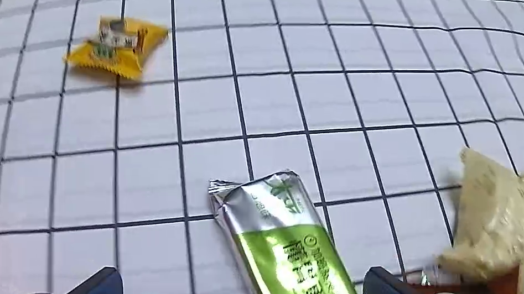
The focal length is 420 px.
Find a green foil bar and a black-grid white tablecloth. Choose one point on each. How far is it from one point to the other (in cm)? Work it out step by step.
Green foil bar: pixel (292, 281), depth: about 18.7 cm
Black-grid white tablecloth: pixel (359, 93), depth: about 26.5 cm
Difference in the image plane: about 11.7 cm
Depth difference = 26.5 - 18.7 = 7.8 cm
Total distance = sqrt(difference in the image plane^2 + depth difference^2) = sqrt(11.7^2 + 7.8^2) = 14.1 cm
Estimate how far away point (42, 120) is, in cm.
23.9
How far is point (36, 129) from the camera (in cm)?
23.6
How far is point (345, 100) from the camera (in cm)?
26.1
